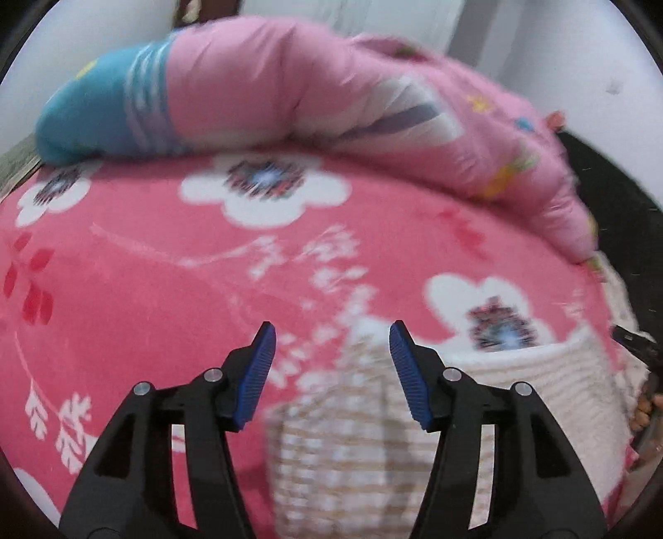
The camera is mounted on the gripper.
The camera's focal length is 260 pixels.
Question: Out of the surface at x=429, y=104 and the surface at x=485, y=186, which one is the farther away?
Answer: surface at x=485, y=186

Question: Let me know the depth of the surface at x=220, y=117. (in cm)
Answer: 32.6

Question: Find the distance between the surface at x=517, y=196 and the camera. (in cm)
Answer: 48.1

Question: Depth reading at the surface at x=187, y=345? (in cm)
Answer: 16.3

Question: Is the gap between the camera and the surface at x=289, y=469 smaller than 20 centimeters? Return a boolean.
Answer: True

